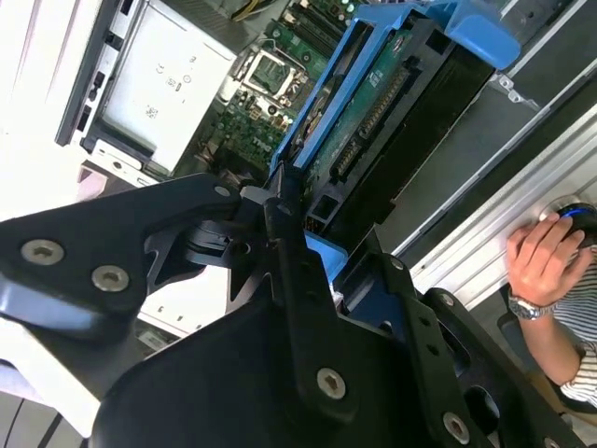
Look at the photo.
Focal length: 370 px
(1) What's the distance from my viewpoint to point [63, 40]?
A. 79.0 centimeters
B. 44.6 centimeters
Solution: B
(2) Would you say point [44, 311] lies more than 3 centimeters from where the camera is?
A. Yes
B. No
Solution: A
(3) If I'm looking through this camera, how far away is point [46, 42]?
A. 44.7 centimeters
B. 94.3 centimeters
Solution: A
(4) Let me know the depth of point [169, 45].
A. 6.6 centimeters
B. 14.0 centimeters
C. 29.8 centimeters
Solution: C
